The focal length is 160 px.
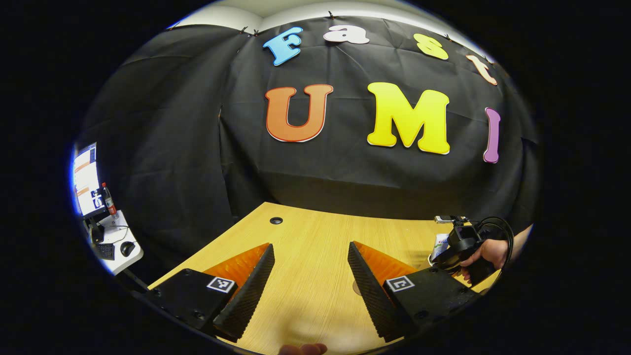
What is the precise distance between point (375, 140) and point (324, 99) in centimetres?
27.0

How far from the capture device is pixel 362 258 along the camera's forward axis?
0.352ft

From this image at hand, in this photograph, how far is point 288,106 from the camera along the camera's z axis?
58.0 cm

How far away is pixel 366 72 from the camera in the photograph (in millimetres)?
463

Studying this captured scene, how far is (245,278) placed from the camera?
0.077 m

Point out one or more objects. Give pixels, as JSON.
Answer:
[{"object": "white tube", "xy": [440, 245]}, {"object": "monitor", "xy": [87, 179]}]

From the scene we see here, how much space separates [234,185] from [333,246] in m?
0.565

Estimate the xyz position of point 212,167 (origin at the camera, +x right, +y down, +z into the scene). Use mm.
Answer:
(-473, -60, 605)

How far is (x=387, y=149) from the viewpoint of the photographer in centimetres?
52.2

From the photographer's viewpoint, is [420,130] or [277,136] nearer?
[420,130]

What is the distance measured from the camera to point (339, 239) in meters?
0.449

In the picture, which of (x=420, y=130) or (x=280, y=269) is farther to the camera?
(x=420, y=130)

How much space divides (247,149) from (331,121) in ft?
1.268

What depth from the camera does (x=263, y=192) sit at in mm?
707

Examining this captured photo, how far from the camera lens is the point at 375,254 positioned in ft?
0.364

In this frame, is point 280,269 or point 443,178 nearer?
point 280,269

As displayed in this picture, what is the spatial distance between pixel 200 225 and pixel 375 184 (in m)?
0.802

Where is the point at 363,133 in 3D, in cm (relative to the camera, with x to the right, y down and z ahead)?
(17.8, -19.4, 53.7)
